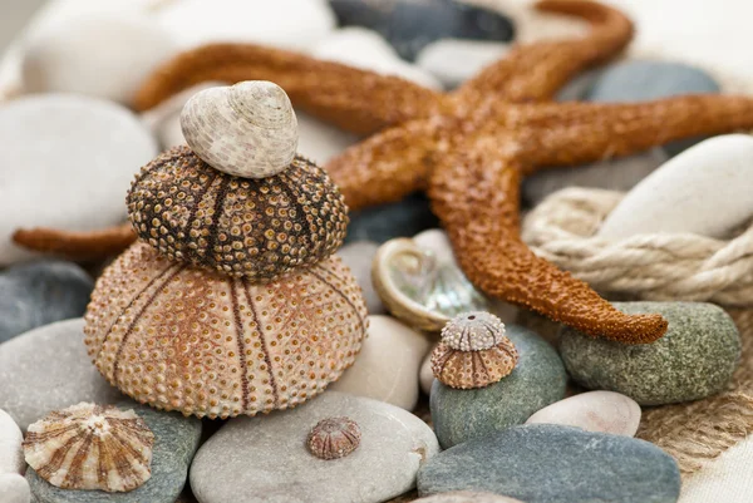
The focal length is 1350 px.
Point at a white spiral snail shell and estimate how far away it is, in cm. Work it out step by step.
Location: (242, 128)
Edge pixels: (181, 116), (296, 139)
Apparent span = √((296 - 181)² + (139 - 116)²) = 117 px
True span ≈ 2.6 cm
Depth = focal length · true span / apparent span = 1350 · 2.6 / 117 = 30.0 cm
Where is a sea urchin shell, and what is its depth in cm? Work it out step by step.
Location: (237, 215)
Edge pixels: (127, 200), (345, 227)
Apparent span = √((345 - 127)² + (227 - 200)²) = 220 px
True span ≈ 4.9 cm
Depth = focal length · true span / apparent span = 1350 · 4.9 / 220 = 30.1 cm
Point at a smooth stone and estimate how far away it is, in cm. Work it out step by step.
Location: (662, 359)
Edge pixels: (565, 365), (739, 346)
Apparent span = √((739 - 565)² + (365 - 346)²) = 175 px
True span ≈ 4.1 cm
Depth = focal length · true span / apparent span = 1350 · 4.1 / 175 = 31.6 cm
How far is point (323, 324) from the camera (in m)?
0.311
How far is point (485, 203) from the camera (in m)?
0.373
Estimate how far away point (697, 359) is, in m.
0.316
